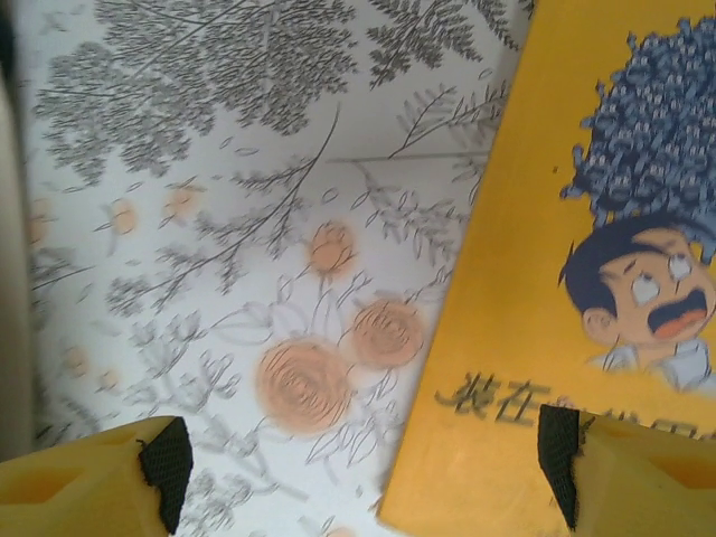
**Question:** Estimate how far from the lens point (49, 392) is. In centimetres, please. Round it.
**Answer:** Around 20 centimetres.

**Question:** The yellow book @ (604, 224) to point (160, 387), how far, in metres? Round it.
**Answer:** Approximately 0.18 metres.

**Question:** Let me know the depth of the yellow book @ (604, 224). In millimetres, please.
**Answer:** Approximately 138 millimetres.

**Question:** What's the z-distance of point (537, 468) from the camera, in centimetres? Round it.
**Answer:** Looks like 15 centimetres.

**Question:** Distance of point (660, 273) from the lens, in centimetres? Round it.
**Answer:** It's roughly 13 centimetres from the lens.

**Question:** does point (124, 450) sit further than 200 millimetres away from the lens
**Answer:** no

